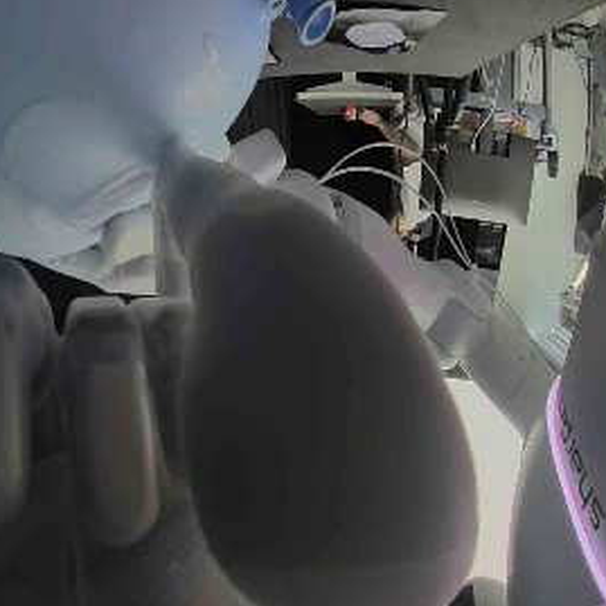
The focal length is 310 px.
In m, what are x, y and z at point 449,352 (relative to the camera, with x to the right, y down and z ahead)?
(0.206, 0.057, 0.408)

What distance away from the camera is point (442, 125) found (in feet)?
2.354

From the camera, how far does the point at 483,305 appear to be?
41.5 cm

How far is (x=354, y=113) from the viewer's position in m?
1.551

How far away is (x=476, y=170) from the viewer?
120.5cm

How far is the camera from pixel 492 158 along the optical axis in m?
1.182

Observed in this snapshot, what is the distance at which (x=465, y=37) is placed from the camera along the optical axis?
1.099ft

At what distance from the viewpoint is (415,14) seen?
282mm

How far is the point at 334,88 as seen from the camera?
51.24 inches

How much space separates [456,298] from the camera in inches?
16.05
